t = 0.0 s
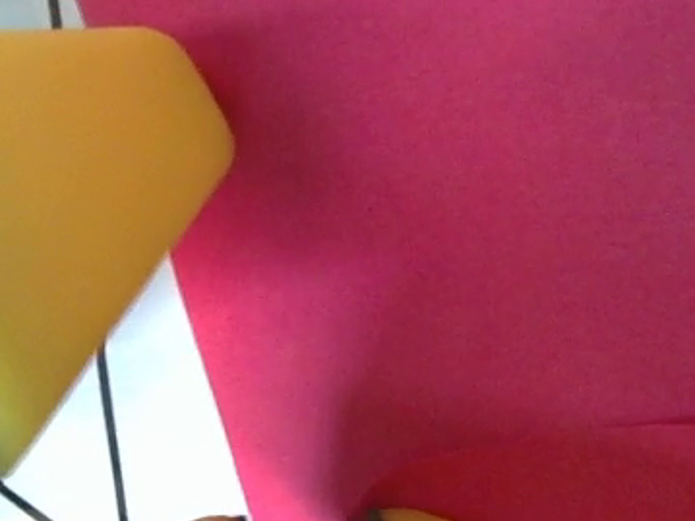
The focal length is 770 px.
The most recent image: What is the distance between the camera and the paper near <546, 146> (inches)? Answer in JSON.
{"answer_in": 2.8}
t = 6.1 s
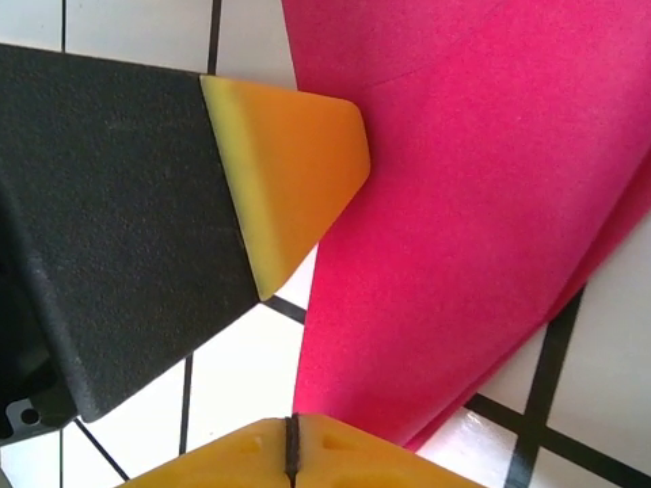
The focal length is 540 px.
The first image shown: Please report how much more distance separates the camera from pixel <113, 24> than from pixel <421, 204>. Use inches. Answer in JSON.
{"answer_in": 1.3}
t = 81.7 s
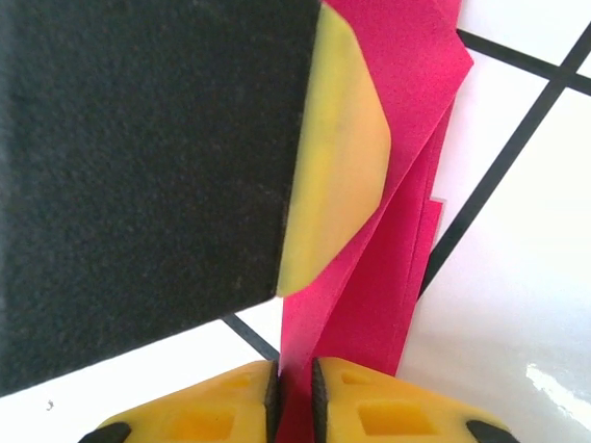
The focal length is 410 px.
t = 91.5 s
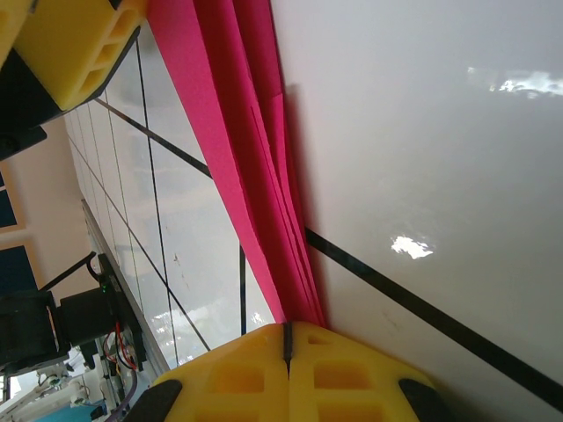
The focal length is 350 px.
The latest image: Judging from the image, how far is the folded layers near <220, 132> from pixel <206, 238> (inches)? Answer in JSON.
{"answer_in": 2.5}
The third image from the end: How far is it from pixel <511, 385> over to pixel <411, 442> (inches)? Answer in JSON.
{"answer_in": 1.0}
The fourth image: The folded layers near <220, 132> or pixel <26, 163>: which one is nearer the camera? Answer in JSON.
{"answer": "folded layers near <220, 132>"}
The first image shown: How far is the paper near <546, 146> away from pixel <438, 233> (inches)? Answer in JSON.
{"answer_in": 0.6}
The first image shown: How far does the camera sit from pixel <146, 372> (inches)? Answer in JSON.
{"answer_in": 5.1}
